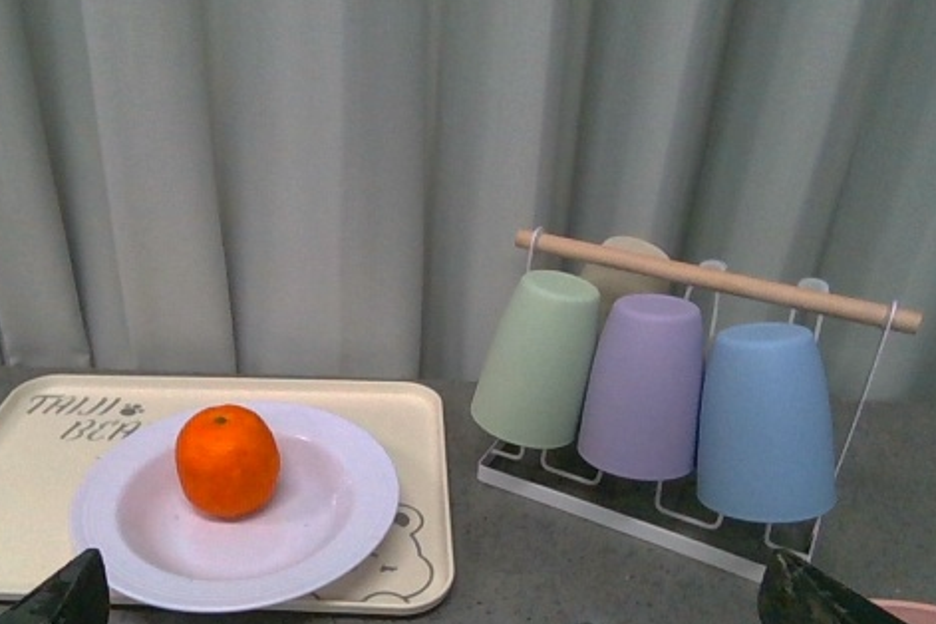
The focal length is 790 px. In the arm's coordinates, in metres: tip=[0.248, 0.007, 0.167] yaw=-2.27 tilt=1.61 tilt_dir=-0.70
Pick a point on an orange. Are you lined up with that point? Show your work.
Orange: at (225, 446)
Where the gripper would land if lowered vertically: below the image
Error right in the image ≈ -0.099 m
Error up in the image ≈ 0.370 m
Image right, in the arm's axes = (cos(yaw), sin(yaw)) = (cos(-2.27), sin(-2.27)) = (-0.644, -0.765)
Image up, in the arm's axes = (-sin(yaw), cos(yaw)) = (0.765, -0.644)
Move = error right × image right + error up × image up = -0.099 × (-0.644, -0.765) + 0.370 × (0.765, -0.644) = (0.347, -0.163) m
New position = tip + move = (0.248, 0.007) + (0.347, -0.163) = (0.595, -0.156) m
Distance to move = √(0.347² + (-0.163)²) = 0.383 m
Lined up (within 0.02 m)? 0.383 ≥ 0.02, so no
